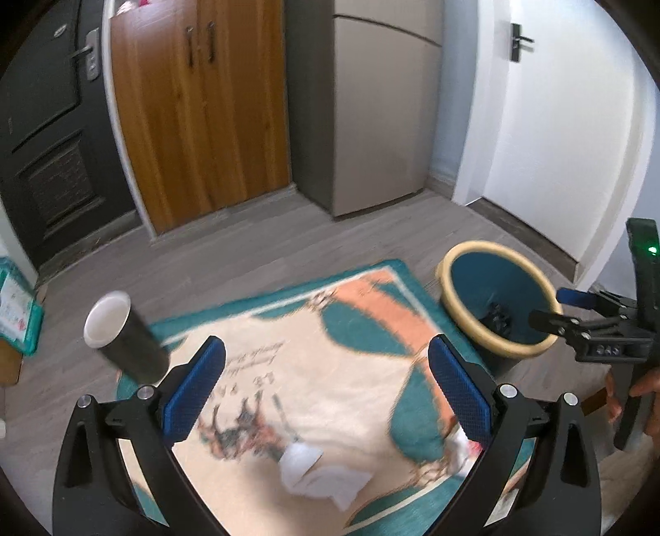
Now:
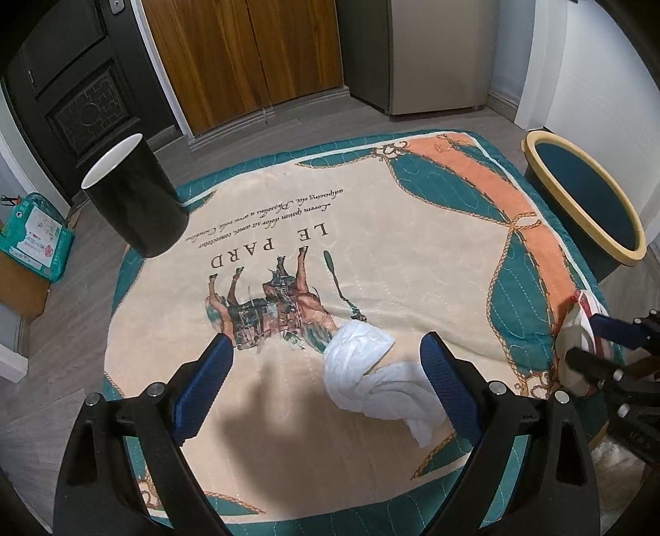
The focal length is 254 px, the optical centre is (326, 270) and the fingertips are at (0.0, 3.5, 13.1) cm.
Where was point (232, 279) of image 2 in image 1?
[212, 414]
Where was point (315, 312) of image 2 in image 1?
[271, 438]
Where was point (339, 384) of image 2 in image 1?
[289, 480]
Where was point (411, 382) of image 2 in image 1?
[333, 476]
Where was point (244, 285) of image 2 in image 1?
[221, 418]
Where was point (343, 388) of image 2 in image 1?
[291, 482]
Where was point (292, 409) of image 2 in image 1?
[261, 494]
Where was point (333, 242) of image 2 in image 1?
[279, 387]
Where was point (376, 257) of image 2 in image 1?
[309, 397]
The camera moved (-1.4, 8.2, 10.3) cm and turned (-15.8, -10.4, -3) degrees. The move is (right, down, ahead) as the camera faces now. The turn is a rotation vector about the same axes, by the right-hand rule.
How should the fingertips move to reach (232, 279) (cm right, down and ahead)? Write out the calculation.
Same point in image 1: (212, 414)
Lens distortion: too large to triangulate
Estimated depth: about 20.5 cm
Right of the camera: about -8.0 cm
Down from the camera: about 0.8 cm
From the fingertips = (right, down, depth) - fingertips = (-8.0, 0.8, 20.5) - (0.0, 3.5, 13.1) = (-8.0, -2.7, 7.4) cm
Between the fingers? no
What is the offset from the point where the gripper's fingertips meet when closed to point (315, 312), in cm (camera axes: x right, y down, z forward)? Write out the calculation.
Same point in image 1: (271, 438)
Lens distortion: too large to triangulate
Estimated depth: about 18.2 cm
Right of the camera = (x - centre x) * depth / focal length = (315 - 326) * 18.2 / 254 = -0.8 cm
Down from the camera = (y - centre y) * depth / focal length = (312 - 270) * 18.2 / 254 = 3.0 cm
From the fingertips = (right, down, depth) - fingertips = (-0.8, 3.0, 18.2) - (0.0, 3.5, 13.1) = (-0.8, -0.5, 5.1) cm
Between the fingers? no
